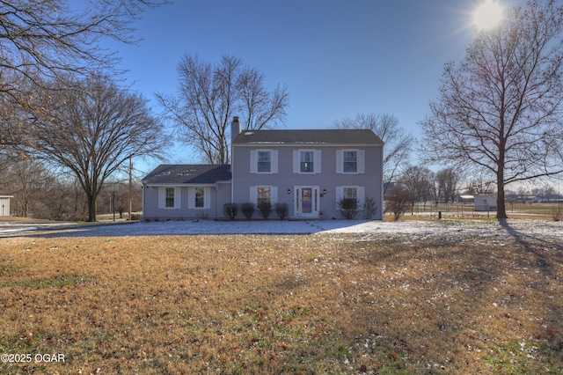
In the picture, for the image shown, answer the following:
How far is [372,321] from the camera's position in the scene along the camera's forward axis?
3.81 meters

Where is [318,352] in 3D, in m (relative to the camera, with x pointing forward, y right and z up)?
(3.07, 0.36, -1.62)

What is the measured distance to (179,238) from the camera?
10078 mm

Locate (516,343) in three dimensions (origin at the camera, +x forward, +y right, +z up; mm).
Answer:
(3395, 2559, -1698)

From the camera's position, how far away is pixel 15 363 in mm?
2781

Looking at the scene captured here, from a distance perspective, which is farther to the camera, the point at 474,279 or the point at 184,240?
the point at 184,240

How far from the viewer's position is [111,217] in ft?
111

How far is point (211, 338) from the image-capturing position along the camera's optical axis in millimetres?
3309

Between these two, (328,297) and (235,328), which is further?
(328,297)

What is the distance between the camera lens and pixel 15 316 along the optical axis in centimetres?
377

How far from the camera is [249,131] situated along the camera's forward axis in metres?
21.1

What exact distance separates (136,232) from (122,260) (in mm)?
5706

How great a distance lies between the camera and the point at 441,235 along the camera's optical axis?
1073cm

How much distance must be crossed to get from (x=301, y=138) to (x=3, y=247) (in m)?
14.6

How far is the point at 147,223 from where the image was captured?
1748 cm

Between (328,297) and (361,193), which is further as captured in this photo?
(361,193)

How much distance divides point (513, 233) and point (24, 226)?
72.7 feet

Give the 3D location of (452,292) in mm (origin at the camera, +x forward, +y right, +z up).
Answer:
(4977, 2728, -1676)

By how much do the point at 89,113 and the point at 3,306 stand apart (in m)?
6.51

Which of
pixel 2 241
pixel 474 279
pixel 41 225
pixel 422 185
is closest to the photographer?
pixel 474 279

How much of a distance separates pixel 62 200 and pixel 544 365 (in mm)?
39775

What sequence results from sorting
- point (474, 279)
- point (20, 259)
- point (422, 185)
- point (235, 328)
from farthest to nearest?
point (422, 185), point (20, 259), point (474, 279), point (235, 328)

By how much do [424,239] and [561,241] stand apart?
418 cm
